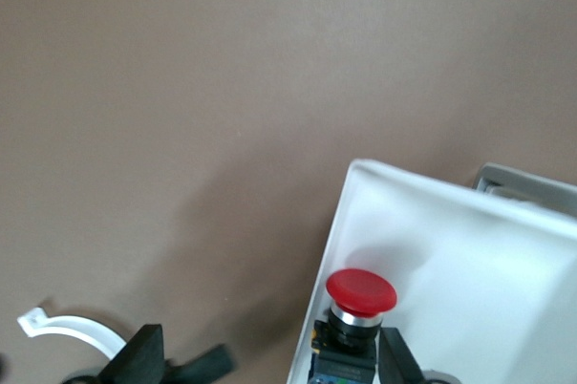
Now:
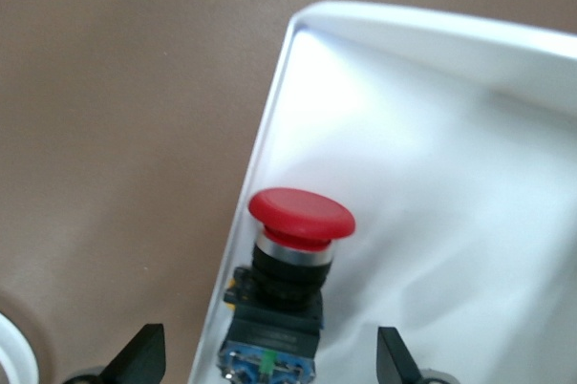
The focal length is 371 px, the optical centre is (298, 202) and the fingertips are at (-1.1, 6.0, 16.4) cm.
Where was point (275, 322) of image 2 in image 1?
[346, 361]
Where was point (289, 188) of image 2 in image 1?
[351, 269]
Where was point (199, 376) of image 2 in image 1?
out of view
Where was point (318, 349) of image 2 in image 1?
[374, 378]
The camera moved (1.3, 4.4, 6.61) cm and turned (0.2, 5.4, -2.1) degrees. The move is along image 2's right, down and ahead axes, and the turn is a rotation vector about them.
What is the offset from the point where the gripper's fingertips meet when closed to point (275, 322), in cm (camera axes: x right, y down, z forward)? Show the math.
Match in image 1: (346, 361)
Lens distortion: small
Corrected for the turn = (346, 361) rotated by (-0.2, -5.4, 2.1) degrees = (305, 362)
Shift in y = 362 - 322 = 40 px
Pixels from centre = 362 - 202 = 160 px
Depth = (focal length · move down - pixels from centre · move ahead) / shift = (371 · 4.4 - 160 · 6.61) / 40 = (1632.4 - 1057.6) / 40 = 574.8 / 40 = 14.4 cm
Right of the camera = (x - centre x) · depth / focal length = (275 - 298) · 14.4 / 371 = -0.9 cm
Down from the camera = (y - centre y) · depth / focal length = (322 - 202) · 14.4 / 371 = 4.7 cm
Offset = (right, down, depth) - fingertips = (-0.9, 4.7, 14.4) - (-1.1, 6.0, 16.4) = (0.2, -1.3, -2.0) cm
Is that point where the fingertips would close? maybe
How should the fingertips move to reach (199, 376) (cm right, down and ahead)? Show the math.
Match in image 1: out of view, so can't triangulate
Depth ≈ 18.3 cm
Right of the camera ≈ -5.0 cm
Down from the camera ≈ 8.7 cm
Offset = (right, down, depth) - fingertips = (-5.0, 8.7, 18.3) - (-1.1, 6.0, 16.4) = (-3.9, 2.7, 1.9) cm
Is that point where the fingertips would close? no
